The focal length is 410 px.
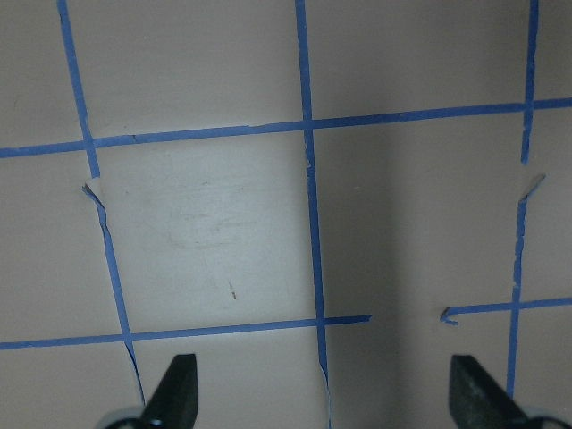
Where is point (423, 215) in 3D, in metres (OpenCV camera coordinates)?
(0.156, 0.000, 0.480)

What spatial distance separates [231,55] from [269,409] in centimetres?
43.8

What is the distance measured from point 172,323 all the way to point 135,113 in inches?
9.91

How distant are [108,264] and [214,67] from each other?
0.26m

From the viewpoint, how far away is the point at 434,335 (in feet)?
1.71

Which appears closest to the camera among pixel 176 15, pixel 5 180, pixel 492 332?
pixel 176 15

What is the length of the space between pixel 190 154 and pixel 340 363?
1.042ft

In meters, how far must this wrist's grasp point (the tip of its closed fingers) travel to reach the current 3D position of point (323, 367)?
0.40

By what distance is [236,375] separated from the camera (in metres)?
0.53

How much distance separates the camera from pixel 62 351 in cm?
51.9

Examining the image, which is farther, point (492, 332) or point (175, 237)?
point (492, 332)

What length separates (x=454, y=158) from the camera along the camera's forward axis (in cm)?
46.4

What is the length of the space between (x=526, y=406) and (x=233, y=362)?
393 millimetres

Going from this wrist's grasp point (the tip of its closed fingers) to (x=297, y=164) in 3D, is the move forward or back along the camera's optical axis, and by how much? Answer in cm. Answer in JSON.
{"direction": "forward", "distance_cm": 30.4}

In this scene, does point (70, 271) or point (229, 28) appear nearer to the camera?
point (229, 28)

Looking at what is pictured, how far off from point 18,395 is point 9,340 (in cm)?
7.9

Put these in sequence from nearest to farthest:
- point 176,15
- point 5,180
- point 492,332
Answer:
1. point 176,15
2. point 5,180
3. point 492,332

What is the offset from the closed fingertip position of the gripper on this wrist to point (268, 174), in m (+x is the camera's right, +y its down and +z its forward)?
(-0.035, -0.104, 0.306)

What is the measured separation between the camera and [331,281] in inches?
19.68

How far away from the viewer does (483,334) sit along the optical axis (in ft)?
1.71

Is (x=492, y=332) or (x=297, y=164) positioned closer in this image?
(x=297, y=164)

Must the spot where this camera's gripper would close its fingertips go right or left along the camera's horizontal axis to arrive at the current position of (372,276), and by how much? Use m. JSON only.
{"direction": "right", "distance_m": 0.088}

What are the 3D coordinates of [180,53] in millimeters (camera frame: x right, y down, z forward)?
(-112, -170, 433)

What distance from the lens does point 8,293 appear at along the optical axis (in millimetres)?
498

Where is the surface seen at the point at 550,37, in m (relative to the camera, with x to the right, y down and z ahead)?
(0.275, -0.188, 0.433)

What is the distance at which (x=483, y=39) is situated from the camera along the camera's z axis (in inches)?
17.04

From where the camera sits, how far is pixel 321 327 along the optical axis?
1.691ft
